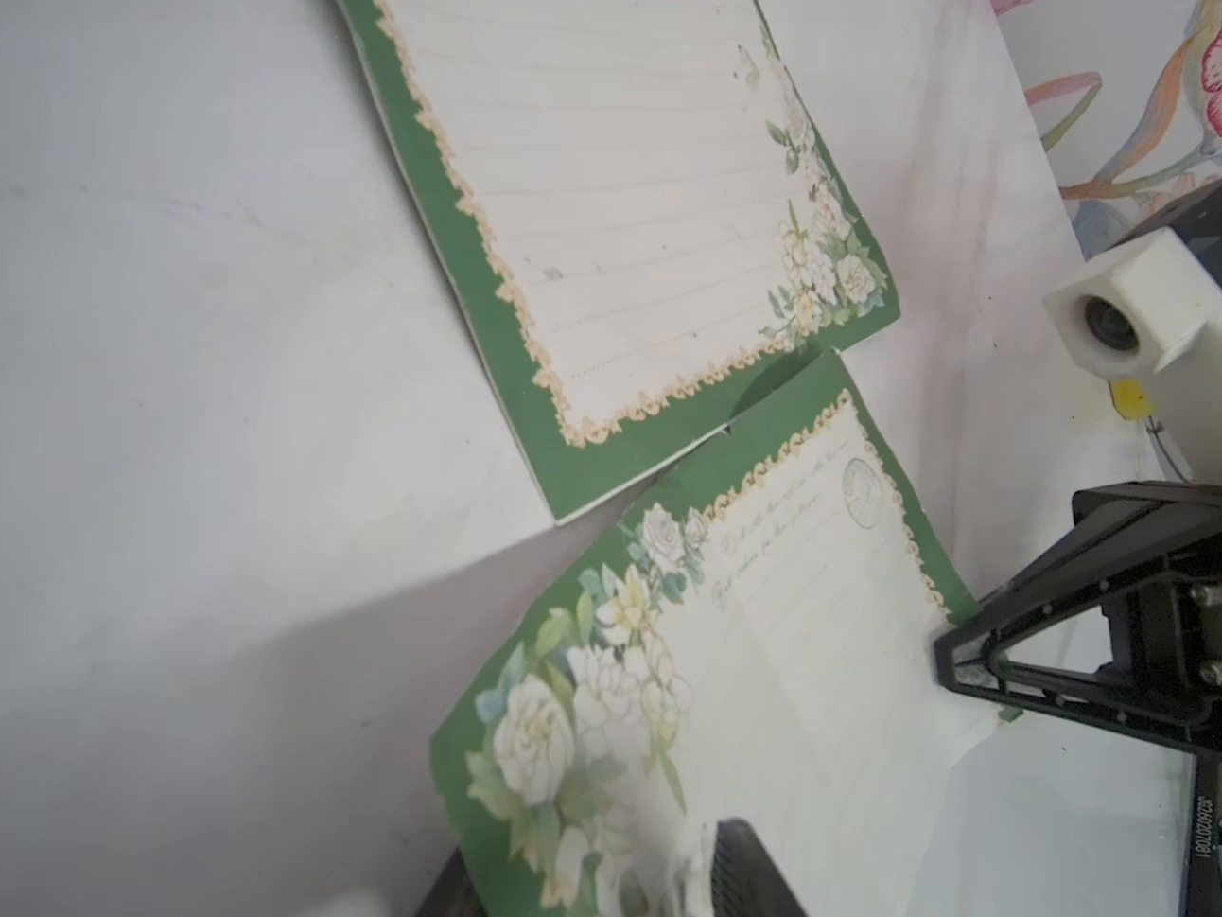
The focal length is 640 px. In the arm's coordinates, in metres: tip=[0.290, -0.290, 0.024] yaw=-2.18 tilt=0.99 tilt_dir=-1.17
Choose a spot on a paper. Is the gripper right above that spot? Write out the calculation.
Paper: pixel (795, 654)
Spot straight below the gripper: (595, 855)
Error right in the image ≈ 0.068 m
Error up in the image ≈ 0.033 m
Image right, in the arm's axes = (cos(yaw), sin(yaw)) = (cos(-2.18), sin(-2.18)) = (-0.572, -0.820)
Image up, in the arm's axes = (-sin(yaw), cos(yaw)) = (0.820, -0.572)
Move = error right × image right + error up × image up = 0.068 × (-0.572, -0.820) + 0.033 × (0.820, -0.572) = (-0.012, -0.075) m
New position = tip + move = (0.290, -0.290) + (-0.012, -0.075) = (0.278, -0.365) m
Length of the move = √((-0.012)² + (-0.075)²) = 0.076 m
Lined up (within 0.02 m)? 0.076 ≥ 0.02, so no
